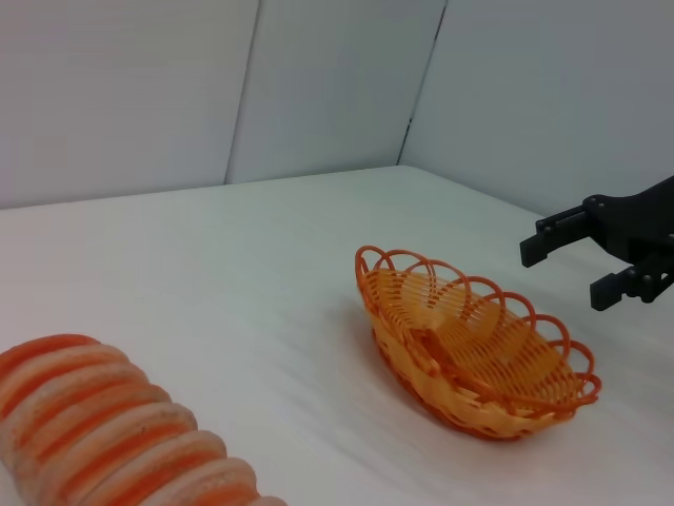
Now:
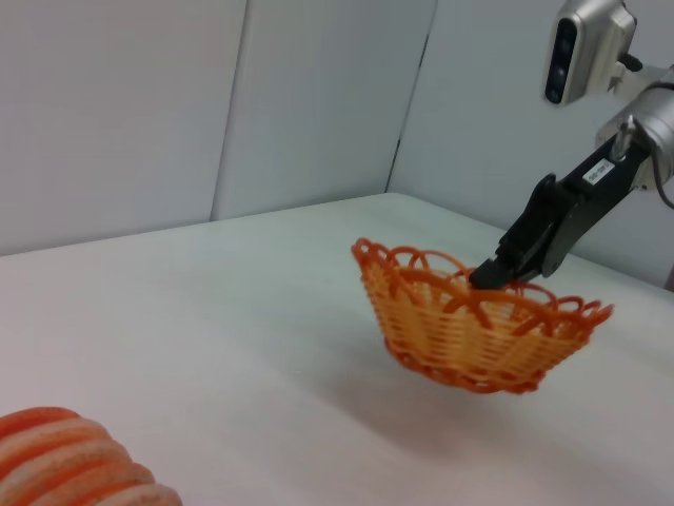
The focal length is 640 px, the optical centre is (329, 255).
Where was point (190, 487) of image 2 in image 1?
[202, 417]
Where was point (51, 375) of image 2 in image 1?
[72, 315]
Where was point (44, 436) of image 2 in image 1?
[71, 357]
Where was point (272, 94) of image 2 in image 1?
[287, 61]
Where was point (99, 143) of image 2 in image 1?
[119, 102]
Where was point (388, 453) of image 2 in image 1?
[389, 399]
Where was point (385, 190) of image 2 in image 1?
[397, 162]
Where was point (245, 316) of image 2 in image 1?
[257, 272]
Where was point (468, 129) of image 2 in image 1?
[480, 104]
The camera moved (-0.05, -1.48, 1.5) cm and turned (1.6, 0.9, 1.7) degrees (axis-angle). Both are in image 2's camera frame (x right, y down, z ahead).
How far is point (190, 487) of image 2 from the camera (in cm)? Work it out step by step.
Match in image 1: (202, 417)
Lens distortion: small
With the camera's turn undone = (202, 417) rotated by (-1.6, -0.9, -1.7) degrees = (196, 441)
Parallax in y = 441 - 487 = -46 px
Pixels from centre = 441 - 255 = 186 px
Depth = (focal length * move down - pixels from centre * move ahead) / parallax = (640 * (-1.48) - 186 * 1.5) / (-46) = (-947.2 - 279) / (-46) = -1226.2 / (-46) = 26.7 cm
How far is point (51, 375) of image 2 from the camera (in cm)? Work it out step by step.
Match in image 1: (72, 315)
Lens distortion: small
With the camera's turn undone = (72, 315) rotated by (-1.6, -0.9, -1.7) degrees = (62, 341)
Parallax in y = 341 - 375 = -34 px
Pixels from centre = 341 - 255 = 86 px
Depth = (focal length * move down - pixels from centre * move ahead) / parallax = (640 * (-1.48) - 86 * 1.5) / (-34) = (-947.2 - 129) / (-34) = -1076.2 / (-34) = 31.7 cm
